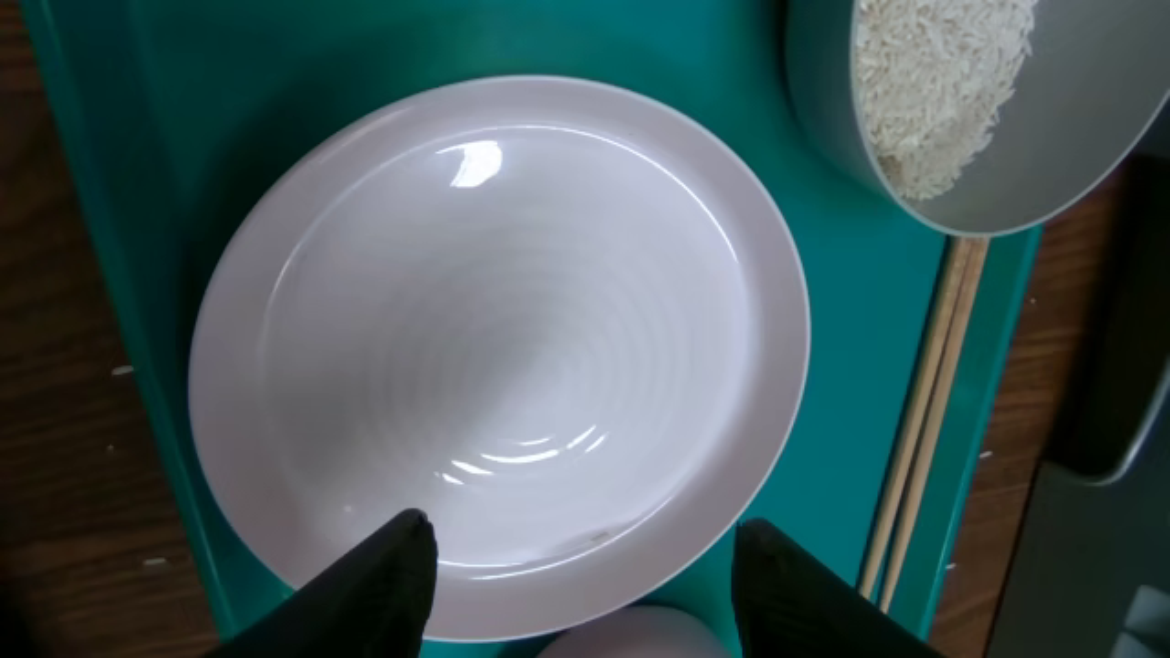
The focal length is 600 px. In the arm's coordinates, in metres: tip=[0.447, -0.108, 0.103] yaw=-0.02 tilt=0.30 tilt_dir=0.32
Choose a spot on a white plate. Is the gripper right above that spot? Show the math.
White plate: pixel (501, 346)
Spot straight below the gripper: (492, 329)
Error right in the image ≈ 0.003 m
Error up in the image ≈ -0.007 m
Image right, in the arm's axes = (cos(yaw), sin(yaw)) = (cos(-0.02), sin(-0.02)) = (1.000, -0.020)
Image up, in the arm's axes = (-sin(yaw), cos(yaw)) = (0.020, 1.000)
Move = error right · image right + error up · image up = 0.003 · (1.000, -0.020) + (-0.007) · (0.020, 1.000) = (0.003, -0.007) m
Target = tip + move = (0.447, -0.108) + (0.003, -0.007) = (0.450, -0.115) m
Distance to move = √(0.003² + (-0.007)²) = 0.008 m
Lined up (within 0.02 m)? 0.008 < 0.02, so yes
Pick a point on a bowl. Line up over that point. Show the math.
Bowl: pixel (1079, 112)
Spot straight below the gripper: (492, 329)
Error right in the image ≈ 0.180 m
Error up in the image ≈ 0.066 m
Image right, in the arm's axes = (cos(yaw), sin(yaw)) = (cos(-0.02), sin(-0.02)) = (1.000, -0.020)
Image up, in the arm's axes = (-sin(yaw), cos(yaw)) = (0.020, 1.000)
Move = error right · image right + error up · image up = 0.180 · (1.000, -0.020) + 0.066 · (0.020, 1.000) = (0.181, 0.062) m
Target = tip + move = (0.447, -0.108) + (0.181, 0.062) = (0.628, -0.046) m
Distance to move = √(0.181² + 0.062²) = 0.191 m
Already lined up (within 0.02 m)? 0.191 ≥ 0.02, so no
